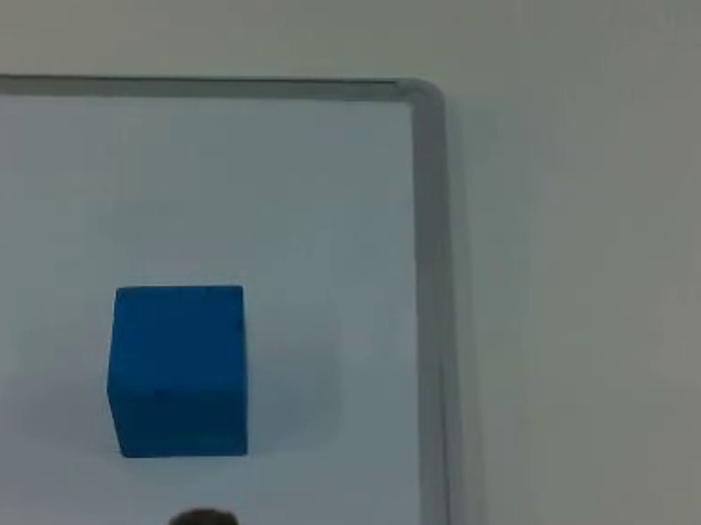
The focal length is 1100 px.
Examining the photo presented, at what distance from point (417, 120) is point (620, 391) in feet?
0.578

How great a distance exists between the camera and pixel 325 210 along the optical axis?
0.512 m

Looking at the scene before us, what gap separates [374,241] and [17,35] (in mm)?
247

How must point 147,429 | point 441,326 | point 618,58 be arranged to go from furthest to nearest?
point 618,58 → point 441,326 → point 147,429

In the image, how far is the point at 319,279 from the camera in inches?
19.12

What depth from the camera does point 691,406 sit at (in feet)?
1.456

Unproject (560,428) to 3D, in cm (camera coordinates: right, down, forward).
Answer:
(8.2, 6.5, 43.7)

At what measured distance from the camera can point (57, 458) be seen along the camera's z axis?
0.427 meters

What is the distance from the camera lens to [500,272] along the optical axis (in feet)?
1.602

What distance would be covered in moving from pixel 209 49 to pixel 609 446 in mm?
300

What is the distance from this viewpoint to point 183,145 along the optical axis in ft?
1.776

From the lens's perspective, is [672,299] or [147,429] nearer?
[147,429]

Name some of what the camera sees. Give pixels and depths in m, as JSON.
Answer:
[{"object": "blue cube", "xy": [180, 370], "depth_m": 0.390}]

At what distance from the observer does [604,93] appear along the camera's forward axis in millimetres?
563

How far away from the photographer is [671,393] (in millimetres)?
447

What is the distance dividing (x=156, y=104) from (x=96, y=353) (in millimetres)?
157

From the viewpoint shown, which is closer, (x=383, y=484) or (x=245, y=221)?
(x=383, y=484)

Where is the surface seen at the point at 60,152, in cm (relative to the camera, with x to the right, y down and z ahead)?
(-14.3, -5.4, 54.0)
